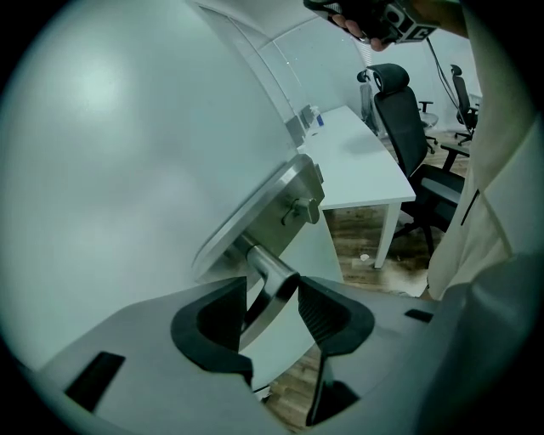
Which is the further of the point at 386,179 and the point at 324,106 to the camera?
the point at 324,106

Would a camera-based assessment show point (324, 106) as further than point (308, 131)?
Yes

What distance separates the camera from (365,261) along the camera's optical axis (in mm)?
825

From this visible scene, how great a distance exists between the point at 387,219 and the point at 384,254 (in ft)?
1.039

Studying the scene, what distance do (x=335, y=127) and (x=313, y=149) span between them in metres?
0.435

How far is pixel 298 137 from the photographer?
3.290 feet

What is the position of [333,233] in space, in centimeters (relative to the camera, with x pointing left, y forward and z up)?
(-55.9, 110.9, -15.4)

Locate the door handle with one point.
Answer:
[265, 270]

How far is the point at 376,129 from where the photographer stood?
1.205 meters

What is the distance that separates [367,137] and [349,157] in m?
0.270

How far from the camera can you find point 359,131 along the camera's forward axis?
717mm

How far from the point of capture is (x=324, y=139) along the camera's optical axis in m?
0.889

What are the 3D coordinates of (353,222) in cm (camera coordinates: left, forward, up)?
(-74.6, 107.8, -5.3)

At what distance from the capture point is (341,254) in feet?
3.139

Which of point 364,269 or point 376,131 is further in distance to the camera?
point 376,131

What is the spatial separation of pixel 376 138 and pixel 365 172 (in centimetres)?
36.1

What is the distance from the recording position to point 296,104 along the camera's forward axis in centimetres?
115.0

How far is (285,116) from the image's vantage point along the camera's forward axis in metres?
0.908
